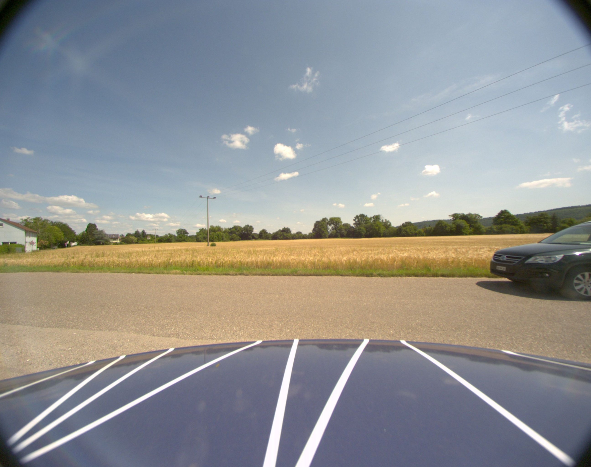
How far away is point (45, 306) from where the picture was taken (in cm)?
527

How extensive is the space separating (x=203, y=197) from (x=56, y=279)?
45.5m

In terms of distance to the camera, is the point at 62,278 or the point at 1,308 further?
the point at 62,278

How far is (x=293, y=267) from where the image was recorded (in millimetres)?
9403

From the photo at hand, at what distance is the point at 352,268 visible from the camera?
8.95 metres

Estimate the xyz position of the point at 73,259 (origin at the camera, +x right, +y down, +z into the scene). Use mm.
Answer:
(-15402, 1602, 14303)

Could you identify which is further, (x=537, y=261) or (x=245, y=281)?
(x=245, y=281)

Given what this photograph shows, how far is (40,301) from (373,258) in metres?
11.4

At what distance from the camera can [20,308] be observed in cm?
520

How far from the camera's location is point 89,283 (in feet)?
25.7

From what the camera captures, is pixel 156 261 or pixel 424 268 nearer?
pixel 424 268

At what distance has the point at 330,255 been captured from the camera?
11428 mm

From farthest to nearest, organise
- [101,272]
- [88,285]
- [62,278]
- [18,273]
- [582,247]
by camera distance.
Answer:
[18,273], [101,272], [62,278], [88,285], [582,247]

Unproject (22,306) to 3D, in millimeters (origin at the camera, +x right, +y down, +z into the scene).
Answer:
(-7096, 1816, 5366)

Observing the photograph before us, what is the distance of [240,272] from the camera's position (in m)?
8.89

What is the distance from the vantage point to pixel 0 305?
5.50 meters

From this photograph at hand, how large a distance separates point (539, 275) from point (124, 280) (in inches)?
512

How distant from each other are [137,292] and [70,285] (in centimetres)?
351

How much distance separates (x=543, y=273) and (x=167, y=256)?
16.4 meters

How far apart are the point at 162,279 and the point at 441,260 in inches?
444

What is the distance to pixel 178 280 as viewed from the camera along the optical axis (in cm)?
810

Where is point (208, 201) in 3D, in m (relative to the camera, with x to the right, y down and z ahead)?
(-21.95, -8.61, 51.60)

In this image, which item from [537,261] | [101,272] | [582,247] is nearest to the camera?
[537,261]
